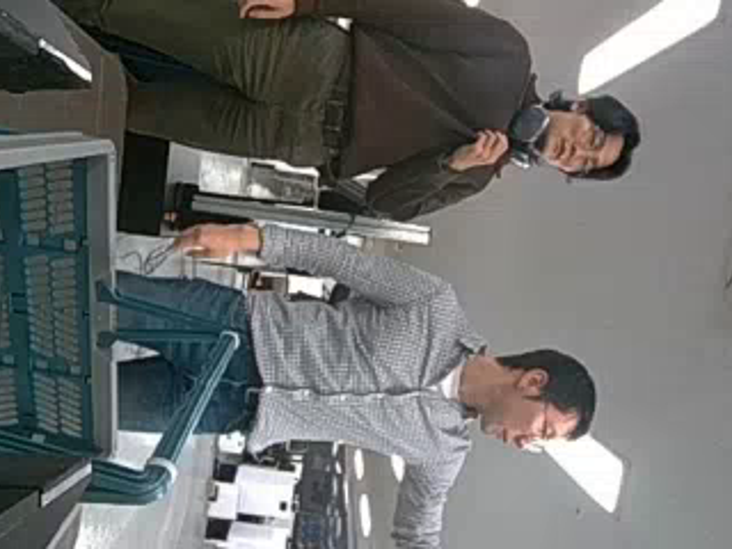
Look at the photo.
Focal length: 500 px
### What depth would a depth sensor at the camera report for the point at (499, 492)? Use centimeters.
362.0 cm

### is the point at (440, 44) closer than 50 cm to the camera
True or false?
False

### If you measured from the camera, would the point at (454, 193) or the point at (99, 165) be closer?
The point at (99, 165)

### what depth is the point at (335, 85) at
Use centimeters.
110.6 cm

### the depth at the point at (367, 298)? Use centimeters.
116.1 cm

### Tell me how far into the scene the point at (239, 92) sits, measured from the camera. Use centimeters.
111.0 cm

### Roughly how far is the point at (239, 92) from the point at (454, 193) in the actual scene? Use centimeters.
55.9 cm

